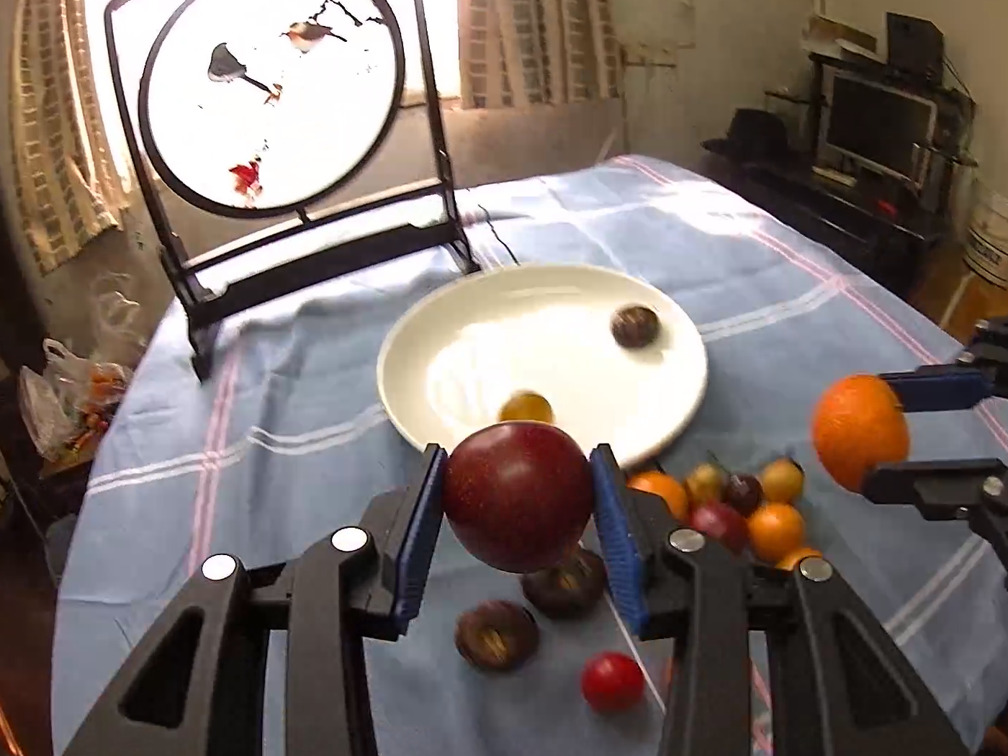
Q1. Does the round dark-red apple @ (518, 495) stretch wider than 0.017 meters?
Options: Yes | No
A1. Yes

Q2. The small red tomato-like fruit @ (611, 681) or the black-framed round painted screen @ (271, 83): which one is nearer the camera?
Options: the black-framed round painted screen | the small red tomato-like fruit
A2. the small red tomato-like fruit

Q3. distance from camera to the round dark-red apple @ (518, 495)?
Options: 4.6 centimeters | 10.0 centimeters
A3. 10.0 centimeters

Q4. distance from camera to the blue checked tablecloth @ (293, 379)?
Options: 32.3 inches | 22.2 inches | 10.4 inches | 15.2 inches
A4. 15.2 inches

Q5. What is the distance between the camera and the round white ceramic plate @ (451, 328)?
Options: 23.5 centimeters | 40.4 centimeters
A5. 40.4 centimeters

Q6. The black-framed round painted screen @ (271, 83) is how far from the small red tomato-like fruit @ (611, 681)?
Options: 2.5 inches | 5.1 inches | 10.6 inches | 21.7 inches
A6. 21.7 inches

